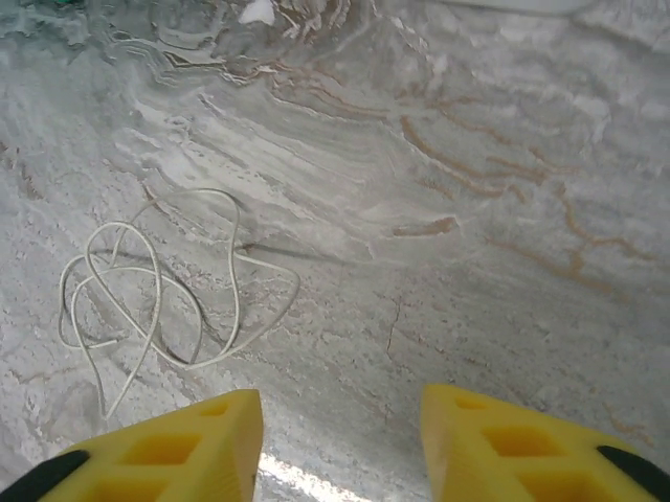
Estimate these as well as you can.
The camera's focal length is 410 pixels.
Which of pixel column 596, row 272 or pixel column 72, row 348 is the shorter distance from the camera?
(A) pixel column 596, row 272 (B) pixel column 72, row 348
(A)
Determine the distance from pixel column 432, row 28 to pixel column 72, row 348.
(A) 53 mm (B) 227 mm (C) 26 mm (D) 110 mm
(B)
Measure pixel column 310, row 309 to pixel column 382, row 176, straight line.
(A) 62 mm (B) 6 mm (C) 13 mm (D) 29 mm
(A)
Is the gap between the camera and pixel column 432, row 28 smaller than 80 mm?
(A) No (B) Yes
(A)
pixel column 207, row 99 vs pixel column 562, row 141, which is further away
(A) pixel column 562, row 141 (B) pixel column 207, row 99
(B)
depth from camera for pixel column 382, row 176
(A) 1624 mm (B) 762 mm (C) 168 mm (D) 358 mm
(C)
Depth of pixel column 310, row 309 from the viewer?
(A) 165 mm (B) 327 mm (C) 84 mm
(A)
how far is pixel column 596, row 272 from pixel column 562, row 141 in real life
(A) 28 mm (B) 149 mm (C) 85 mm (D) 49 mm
(D)
